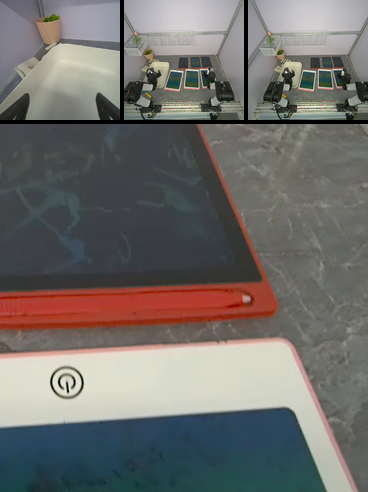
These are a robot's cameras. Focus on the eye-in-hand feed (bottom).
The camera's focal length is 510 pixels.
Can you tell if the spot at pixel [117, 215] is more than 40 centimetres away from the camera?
no
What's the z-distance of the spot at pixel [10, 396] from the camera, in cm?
18.8 centimetres
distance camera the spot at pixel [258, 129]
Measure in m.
0.335 metres
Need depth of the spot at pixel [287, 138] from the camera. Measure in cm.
33.8 centimetres
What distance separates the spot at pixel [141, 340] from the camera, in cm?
22.1 centimetres
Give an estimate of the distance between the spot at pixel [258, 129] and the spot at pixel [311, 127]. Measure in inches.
1.5 inches
